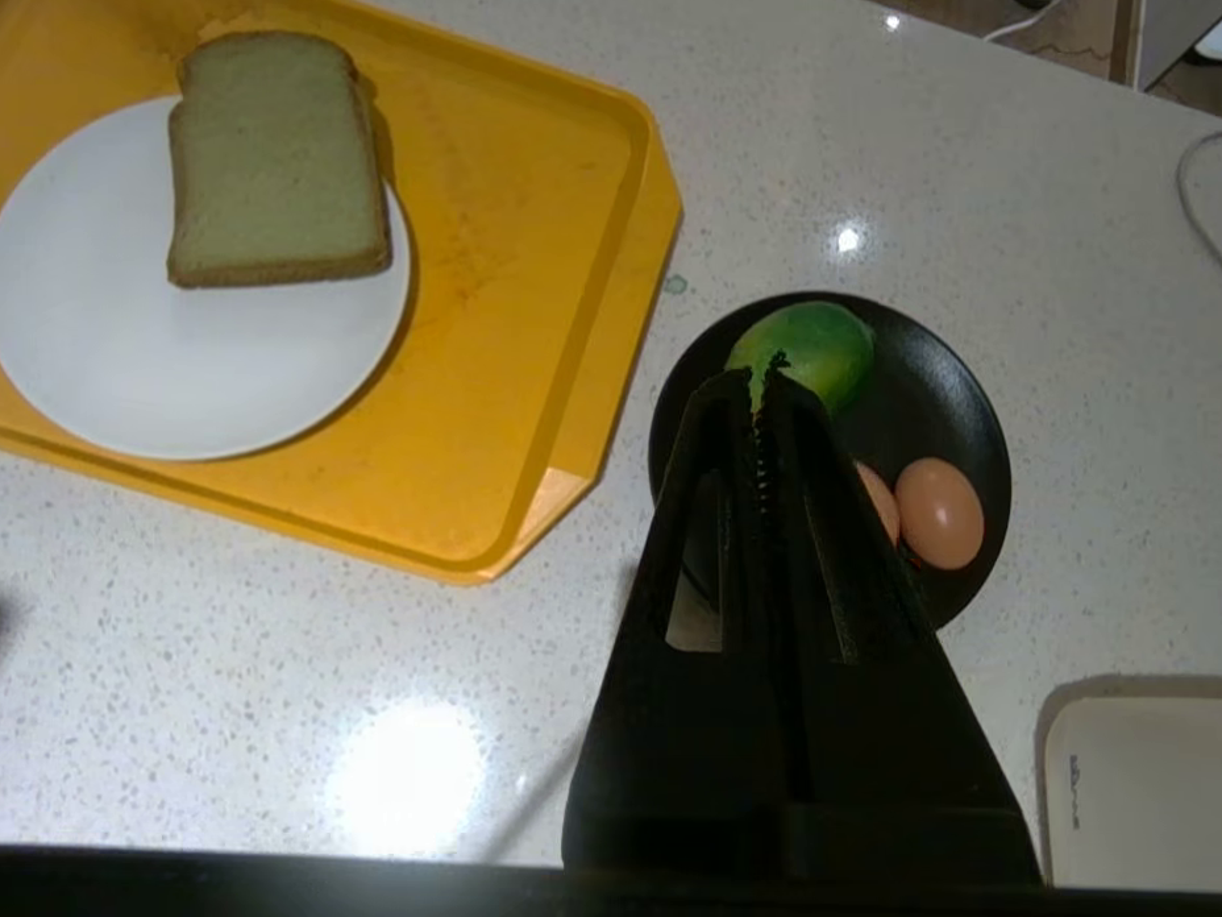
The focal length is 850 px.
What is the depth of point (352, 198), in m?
0.44
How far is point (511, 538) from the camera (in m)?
0.43
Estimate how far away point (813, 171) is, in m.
0.53
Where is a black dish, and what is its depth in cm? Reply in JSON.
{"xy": [922, 414], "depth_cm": 48.1}
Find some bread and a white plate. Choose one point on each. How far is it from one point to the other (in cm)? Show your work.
Bread: at (273, 141), depth ≈ 44.3 cm
White plate: at (185, 374), depth ≈ 42.8 cm
Offset across the image ≈ 12.9 cm
Depth offset = 44.3 - 42.8 = 1.5 cm
Straight-line distance = √(offset across the image² + depth offset²) = √(12.9² + 1.5²) = 13.0 cm
